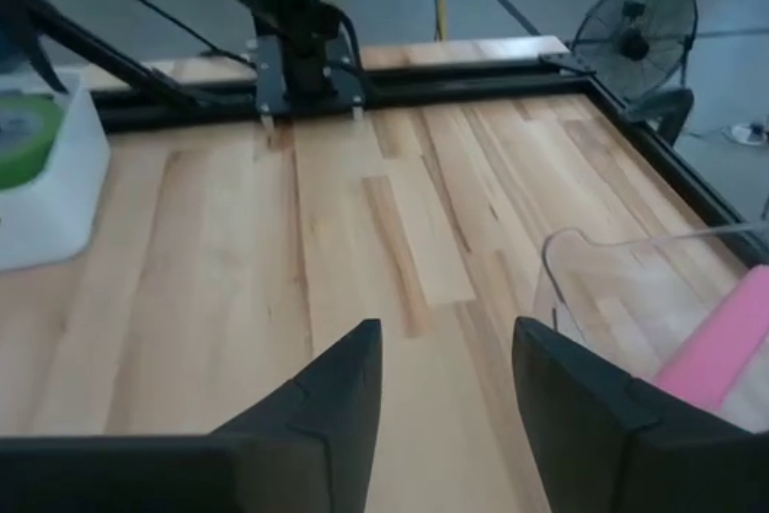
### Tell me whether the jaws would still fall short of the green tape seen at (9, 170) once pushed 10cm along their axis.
Yes

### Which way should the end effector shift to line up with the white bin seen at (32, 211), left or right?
Left

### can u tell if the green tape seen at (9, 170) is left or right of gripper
Left

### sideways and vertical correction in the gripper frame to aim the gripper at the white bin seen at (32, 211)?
30.0cm to the left, 3.8cm down

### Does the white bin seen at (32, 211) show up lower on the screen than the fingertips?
No

